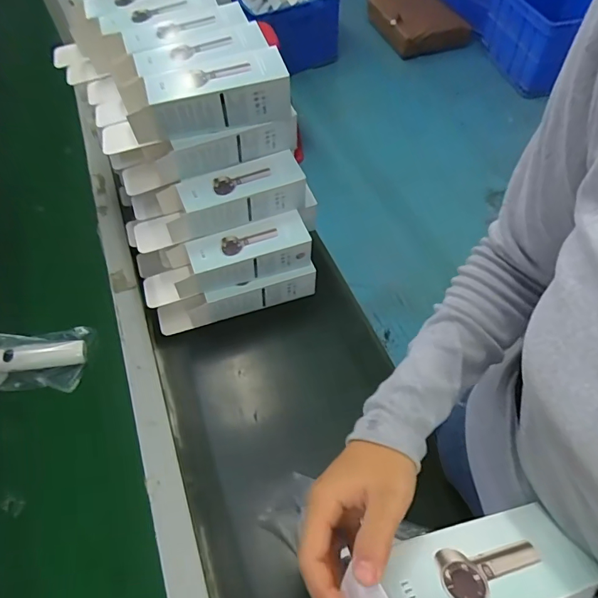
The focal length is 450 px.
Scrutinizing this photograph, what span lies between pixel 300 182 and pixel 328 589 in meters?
0.465

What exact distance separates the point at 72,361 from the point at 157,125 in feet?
1.118

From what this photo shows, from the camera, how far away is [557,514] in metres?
0.315

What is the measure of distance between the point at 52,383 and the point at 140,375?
11.7 centimetres

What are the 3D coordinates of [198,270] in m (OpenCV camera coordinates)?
(-0.129, -0.037, 0.574)

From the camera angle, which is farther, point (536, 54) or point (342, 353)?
point (536, 54)

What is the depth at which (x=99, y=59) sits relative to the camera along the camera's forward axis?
615mm

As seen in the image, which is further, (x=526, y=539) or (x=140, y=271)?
(x=140, y=271)

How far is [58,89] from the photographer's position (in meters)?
1.086

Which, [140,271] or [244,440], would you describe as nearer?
[244,440]

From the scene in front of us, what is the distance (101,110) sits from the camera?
592mm

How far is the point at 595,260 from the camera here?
199 millimetres

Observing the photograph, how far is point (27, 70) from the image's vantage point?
1.049 m

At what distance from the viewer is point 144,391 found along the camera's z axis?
23.35 inches

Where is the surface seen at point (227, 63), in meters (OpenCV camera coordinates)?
(-0.085, -0.278, 0.527)

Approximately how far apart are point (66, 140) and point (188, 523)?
0.947 metres

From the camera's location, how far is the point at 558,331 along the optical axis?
0.734 ft

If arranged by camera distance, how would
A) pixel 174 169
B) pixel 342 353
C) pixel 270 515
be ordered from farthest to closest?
pixel 342 353
pixel 174 169
pixel 270 515

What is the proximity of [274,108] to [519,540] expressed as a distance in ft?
1.641

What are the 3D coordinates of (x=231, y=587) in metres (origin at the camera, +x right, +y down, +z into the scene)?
(-0.076, 0.326, 0.504)

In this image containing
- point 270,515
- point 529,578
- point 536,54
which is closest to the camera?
point 529,578

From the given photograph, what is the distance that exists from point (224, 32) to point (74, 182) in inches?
28.79

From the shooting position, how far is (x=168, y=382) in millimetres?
596
